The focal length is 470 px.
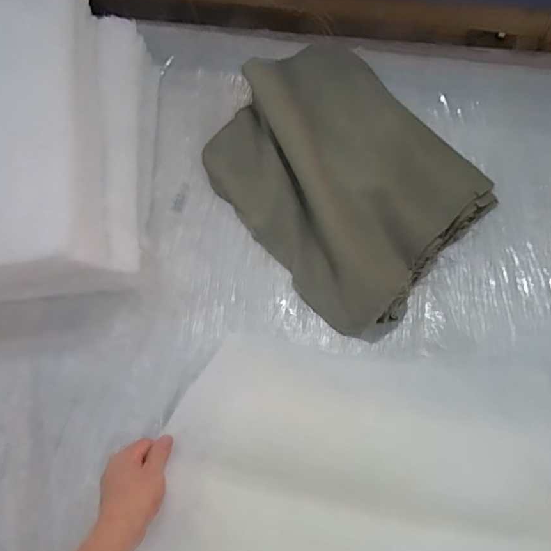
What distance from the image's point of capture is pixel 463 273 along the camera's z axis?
74.4cm

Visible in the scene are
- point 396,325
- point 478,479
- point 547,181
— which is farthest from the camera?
point 547,181

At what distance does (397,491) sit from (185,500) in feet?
0.893

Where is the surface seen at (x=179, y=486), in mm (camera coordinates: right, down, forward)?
(-122, 269, 589)

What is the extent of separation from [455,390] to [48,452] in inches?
23.62

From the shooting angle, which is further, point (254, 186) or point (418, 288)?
point (254, 186)

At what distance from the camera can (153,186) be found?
0.853 meters

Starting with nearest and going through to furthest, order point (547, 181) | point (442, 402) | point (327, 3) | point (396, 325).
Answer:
1. point (442, 402)
2. point (396, 325)
3. point (547, 181)
4. point (327, 3)

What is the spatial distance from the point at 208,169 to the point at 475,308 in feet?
1.703

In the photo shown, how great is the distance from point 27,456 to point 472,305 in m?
0.705

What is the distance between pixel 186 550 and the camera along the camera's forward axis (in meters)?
0.561

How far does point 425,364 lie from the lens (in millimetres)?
687

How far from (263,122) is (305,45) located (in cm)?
25.1

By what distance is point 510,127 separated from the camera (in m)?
0.844

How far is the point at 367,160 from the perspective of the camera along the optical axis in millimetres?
800

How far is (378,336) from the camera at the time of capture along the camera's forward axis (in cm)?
71.6

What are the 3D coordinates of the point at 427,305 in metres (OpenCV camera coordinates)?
(0.241, 0.048, 0.727)

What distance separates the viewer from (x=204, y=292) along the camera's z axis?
773 mm

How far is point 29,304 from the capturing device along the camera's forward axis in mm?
789

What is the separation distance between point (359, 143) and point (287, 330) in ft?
1.146

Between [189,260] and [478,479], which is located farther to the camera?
[189,260]

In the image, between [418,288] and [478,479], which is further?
[418,288]

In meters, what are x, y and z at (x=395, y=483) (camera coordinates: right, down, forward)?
(0.159, 0.274, 0.594)
